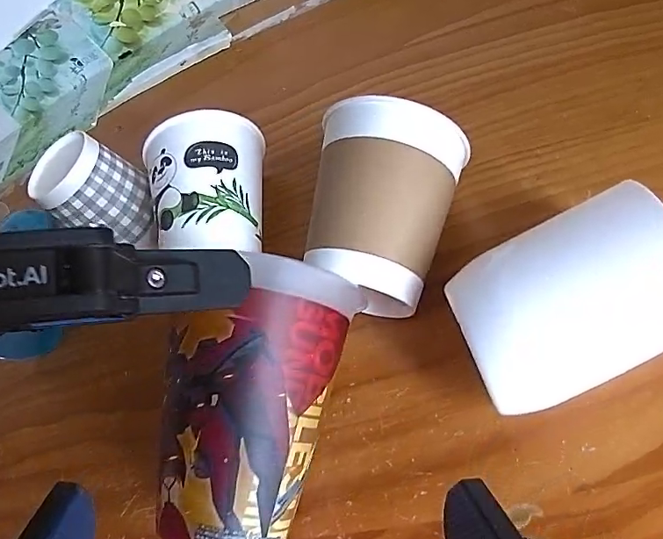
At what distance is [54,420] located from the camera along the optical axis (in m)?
0.31

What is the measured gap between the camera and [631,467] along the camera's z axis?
0.18m

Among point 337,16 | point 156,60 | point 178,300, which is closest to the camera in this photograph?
point 178,300

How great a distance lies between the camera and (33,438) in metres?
0.31

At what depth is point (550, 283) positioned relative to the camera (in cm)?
17.5

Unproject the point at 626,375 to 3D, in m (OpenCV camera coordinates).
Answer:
(0.123, 0.039, 0.198)

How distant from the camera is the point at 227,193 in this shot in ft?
0.89

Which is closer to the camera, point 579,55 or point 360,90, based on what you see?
point 579,55

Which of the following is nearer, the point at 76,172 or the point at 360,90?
the point at 76,172

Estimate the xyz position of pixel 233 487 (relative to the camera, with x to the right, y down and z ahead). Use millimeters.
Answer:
(-35, 79, 183)

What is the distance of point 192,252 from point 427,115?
12.5 cm

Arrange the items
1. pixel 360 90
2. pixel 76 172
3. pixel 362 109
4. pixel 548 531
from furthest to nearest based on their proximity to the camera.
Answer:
pixel 360 90 → pixel 76 172 → pixel 362 109 → pixel 548 531

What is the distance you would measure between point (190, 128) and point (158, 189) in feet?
0.12

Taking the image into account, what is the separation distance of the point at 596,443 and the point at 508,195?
127mm

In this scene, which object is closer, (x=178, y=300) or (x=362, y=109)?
(x=178, y=300)

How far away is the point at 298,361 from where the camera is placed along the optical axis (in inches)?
7.65

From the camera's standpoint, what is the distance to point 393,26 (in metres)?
0.36

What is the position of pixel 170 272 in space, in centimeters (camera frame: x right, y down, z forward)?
(-4.4, 0.0, 14.5)

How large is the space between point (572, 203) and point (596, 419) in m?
0.10

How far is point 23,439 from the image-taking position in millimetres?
317

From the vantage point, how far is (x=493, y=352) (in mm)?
176

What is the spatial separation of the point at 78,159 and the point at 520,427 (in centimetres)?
27.0

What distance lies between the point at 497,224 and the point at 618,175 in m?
0.07
